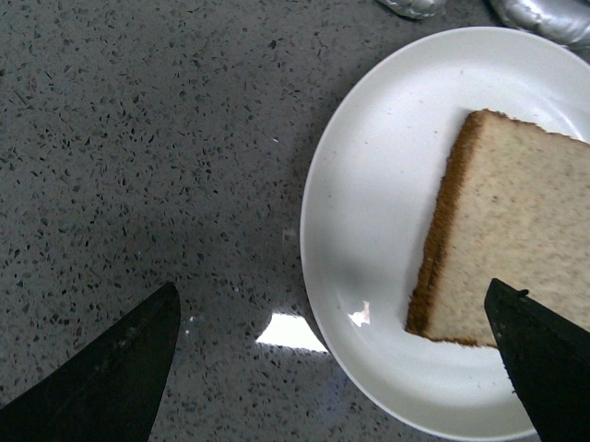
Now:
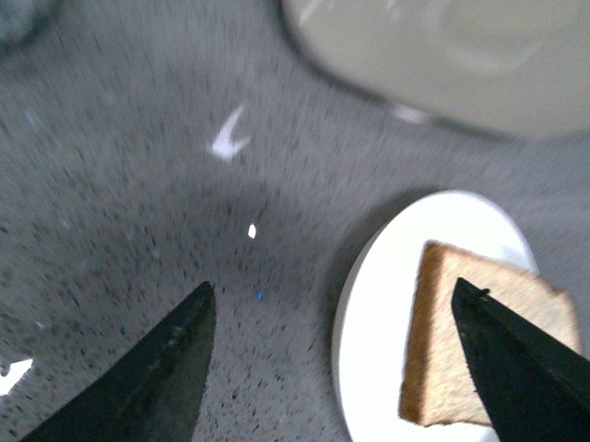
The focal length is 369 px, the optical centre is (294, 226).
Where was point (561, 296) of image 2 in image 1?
out of view
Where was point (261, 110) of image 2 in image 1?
out of view
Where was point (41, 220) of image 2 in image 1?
out of view
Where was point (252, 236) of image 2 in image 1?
out of view
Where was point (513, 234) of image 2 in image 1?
out of view
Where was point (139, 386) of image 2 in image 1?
on the gripper
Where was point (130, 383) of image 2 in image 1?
on the gripper
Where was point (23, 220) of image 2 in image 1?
out of view
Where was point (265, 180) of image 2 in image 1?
out of view
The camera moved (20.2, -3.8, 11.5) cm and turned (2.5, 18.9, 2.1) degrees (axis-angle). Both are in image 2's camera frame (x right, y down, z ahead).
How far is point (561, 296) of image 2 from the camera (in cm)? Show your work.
In image 1: out of view, so can't triangulate
Estimated depth: about 26.4 cm
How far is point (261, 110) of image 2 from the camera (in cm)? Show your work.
In image 1: out of view, so can't triangulate
Estimated depth: about 19.0 cm
